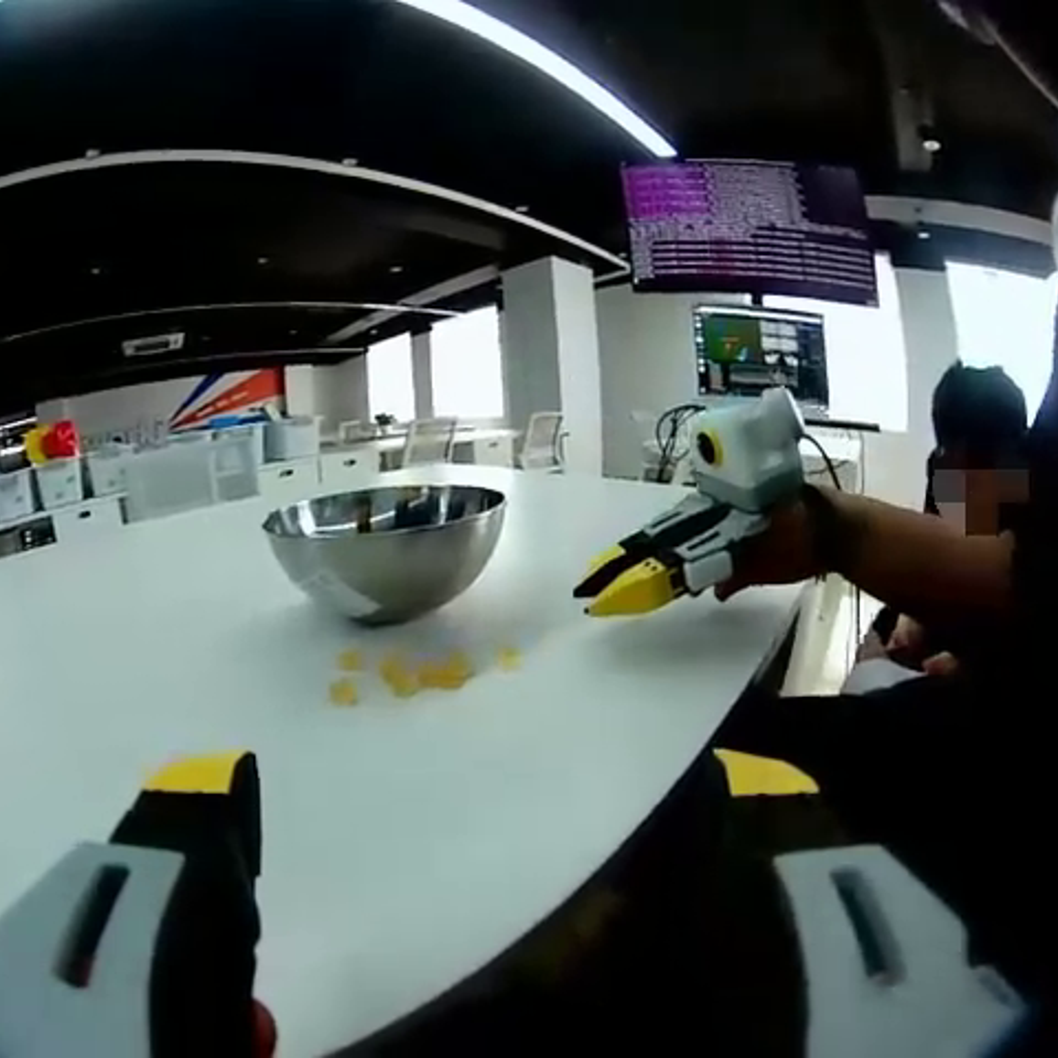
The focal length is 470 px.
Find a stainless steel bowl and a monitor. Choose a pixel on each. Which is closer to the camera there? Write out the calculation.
Stainless steel bowl: at (382, 556), depth ≈ 29.3 cm
Monitor: at (754, 351), depth ≈ 88.2 cm
Depths: 29.3 < 88.2
Closer: stainless steel bowl
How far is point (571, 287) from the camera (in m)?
4.31
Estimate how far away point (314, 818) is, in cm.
16.8
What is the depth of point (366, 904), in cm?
12.6
